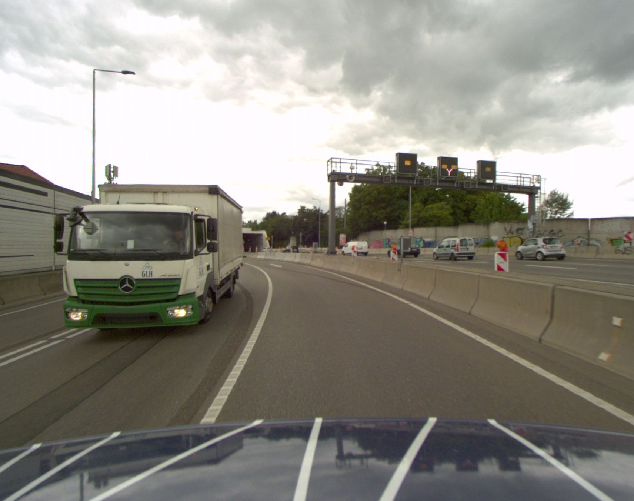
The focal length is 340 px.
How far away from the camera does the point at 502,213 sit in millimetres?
45907

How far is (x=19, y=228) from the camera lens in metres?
14.1

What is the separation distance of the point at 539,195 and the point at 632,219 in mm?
9711

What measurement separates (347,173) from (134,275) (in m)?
19.3

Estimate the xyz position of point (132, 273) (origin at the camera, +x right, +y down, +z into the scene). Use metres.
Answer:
(-3.20, 0.39, 5.85)

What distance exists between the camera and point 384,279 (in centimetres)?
1275

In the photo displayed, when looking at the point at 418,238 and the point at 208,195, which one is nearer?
the point at 208,195

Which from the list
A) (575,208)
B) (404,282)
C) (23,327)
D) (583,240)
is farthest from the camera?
(575,208)

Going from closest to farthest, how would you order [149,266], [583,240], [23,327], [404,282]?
[149,266]
[23,327]
[404,282]
[583,240]

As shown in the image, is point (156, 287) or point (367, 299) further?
point (367, 299)

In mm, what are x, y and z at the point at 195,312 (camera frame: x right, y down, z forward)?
(-2225, 1136, 6181)

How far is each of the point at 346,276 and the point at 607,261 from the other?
640 inches

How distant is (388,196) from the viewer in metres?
69.1

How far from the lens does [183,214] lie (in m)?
6.34

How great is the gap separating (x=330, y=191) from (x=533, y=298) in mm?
19363

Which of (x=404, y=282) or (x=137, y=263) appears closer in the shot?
(x=137, y=263)

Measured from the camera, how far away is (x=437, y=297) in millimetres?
8481

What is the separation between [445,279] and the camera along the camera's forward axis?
322 inches

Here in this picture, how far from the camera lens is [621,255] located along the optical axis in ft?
65.8

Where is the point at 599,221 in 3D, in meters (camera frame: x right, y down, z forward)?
(26.71, -2.71, 31.68)

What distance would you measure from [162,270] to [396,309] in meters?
5.45

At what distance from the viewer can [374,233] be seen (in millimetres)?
63987

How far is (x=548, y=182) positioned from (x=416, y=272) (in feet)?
83.8
